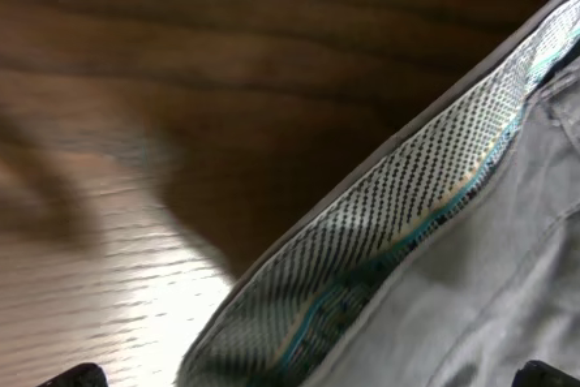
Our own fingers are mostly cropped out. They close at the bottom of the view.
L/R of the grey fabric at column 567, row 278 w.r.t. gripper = Right.
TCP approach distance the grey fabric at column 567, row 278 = 6 centimetres.
